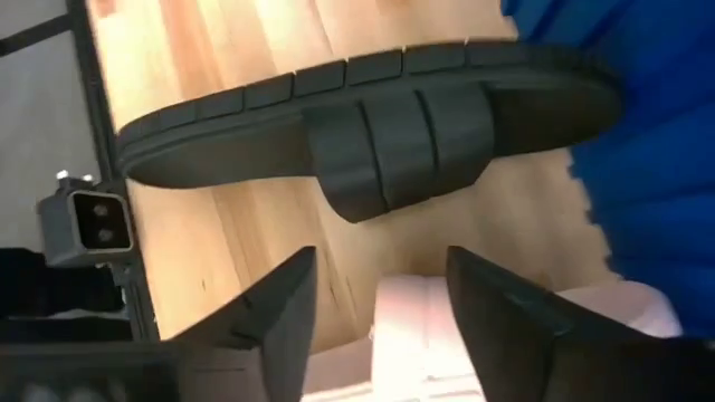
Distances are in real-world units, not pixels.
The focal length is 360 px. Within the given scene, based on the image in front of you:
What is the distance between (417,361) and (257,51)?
254mm

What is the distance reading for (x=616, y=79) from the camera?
0.540ft

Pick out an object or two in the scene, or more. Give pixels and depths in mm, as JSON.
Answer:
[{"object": "pale pink slide", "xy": [419, 318], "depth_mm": 158}, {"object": "black slide", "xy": [369, 123], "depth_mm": 157}]

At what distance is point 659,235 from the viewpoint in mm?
180

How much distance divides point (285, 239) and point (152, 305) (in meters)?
0.110

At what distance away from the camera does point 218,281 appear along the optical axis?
0.865 feet

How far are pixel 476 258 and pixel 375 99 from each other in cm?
8.8

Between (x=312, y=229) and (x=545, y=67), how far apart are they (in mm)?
174

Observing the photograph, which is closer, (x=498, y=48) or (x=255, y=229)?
(x=498, y=48)

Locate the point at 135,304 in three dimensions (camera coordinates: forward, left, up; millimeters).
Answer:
(264, 160, -77)

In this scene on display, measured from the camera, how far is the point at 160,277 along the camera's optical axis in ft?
0.880

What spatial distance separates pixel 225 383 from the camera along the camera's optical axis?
0.043 metres

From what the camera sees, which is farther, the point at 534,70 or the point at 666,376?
the point at 534,70

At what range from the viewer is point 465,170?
0.171 meters

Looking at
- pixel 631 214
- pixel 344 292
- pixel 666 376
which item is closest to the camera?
pixel 666 376

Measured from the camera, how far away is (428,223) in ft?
0.825

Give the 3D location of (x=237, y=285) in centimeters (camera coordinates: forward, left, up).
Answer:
(26.2, 8.5, -6.2)

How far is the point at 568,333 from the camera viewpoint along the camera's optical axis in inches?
2.38
